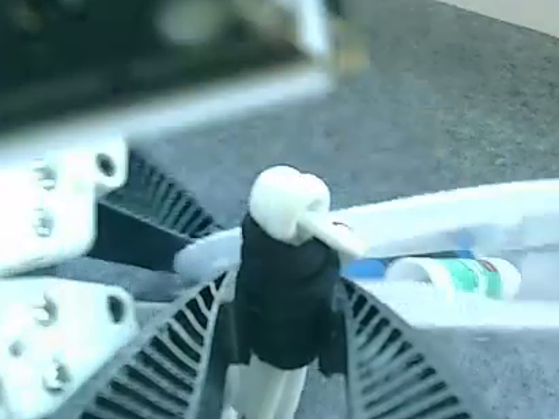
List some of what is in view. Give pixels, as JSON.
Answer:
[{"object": "tube", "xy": [457, 276]}]

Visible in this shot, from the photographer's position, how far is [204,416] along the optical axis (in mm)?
98

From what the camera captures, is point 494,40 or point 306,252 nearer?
point 306,252

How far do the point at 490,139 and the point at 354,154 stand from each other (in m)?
0.094

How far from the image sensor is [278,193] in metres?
0.113

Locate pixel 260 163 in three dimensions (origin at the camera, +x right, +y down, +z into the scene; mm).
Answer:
(-12, -28, 373)

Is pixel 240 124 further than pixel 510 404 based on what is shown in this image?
Yes

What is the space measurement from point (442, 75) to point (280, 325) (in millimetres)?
348

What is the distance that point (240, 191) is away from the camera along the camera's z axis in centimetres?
36.1

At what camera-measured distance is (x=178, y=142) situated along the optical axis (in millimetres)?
381

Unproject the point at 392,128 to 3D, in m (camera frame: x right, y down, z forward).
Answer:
(0.074, -0.053, 0.394)

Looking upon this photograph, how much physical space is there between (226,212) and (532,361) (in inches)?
7.15

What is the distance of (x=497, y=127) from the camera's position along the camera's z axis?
40.3 cm

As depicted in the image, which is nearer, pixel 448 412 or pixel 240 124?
pixel 448 412

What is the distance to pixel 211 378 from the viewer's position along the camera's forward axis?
106 mm

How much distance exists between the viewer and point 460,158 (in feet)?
1.263

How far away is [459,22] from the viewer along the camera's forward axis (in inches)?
18.25

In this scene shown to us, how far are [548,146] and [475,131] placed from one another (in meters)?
0.050
